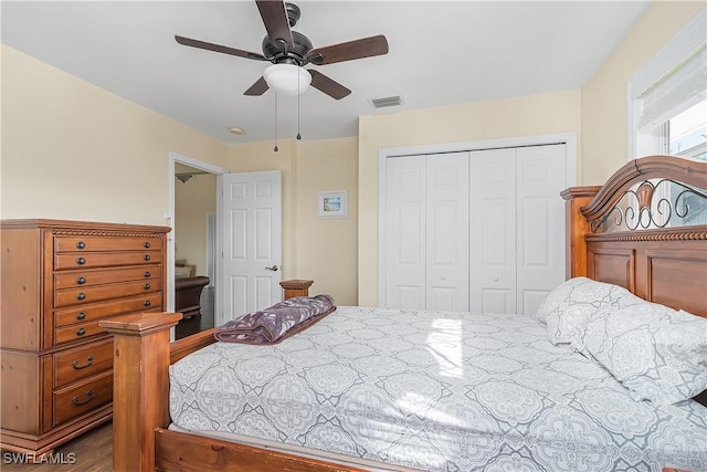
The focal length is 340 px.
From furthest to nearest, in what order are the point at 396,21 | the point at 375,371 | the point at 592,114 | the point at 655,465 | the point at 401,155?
the point at 401,155 > the point at 592,114 > the point at 396,21 > the point at 375,371 > the point at 655,465

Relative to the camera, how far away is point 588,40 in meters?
2.18

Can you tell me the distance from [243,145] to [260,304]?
6.82ft

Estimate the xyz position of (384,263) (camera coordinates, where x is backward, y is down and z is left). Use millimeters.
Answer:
(-3445, 283, -322)

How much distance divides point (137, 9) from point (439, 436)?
2.51 m

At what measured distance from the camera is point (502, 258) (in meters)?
3.12

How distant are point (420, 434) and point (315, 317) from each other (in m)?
1.10

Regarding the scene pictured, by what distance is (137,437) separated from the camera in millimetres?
1226

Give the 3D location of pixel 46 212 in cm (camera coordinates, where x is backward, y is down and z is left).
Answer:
(-244, -17, 222)

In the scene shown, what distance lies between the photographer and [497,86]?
284 cm

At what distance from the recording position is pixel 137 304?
254cm

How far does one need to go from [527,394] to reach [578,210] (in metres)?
1.64

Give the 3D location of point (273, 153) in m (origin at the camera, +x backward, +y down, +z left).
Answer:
(-4.31, -1.06, 1.02)

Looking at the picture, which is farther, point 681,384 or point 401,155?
point 401,155

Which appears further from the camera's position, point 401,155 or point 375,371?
point 401,155

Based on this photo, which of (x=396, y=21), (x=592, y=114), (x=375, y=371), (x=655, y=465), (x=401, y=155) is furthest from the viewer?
(x=401, y=155)

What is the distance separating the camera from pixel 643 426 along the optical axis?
917 millimetres

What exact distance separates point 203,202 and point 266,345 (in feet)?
22.9

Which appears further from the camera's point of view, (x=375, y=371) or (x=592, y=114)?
(x=592, y=114)

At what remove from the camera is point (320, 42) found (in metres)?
2.18

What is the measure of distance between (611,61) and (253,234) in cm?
379

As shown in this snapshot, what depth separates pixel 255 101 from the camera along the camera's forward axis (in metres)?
3.12

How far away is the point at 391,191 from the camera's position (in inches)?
136
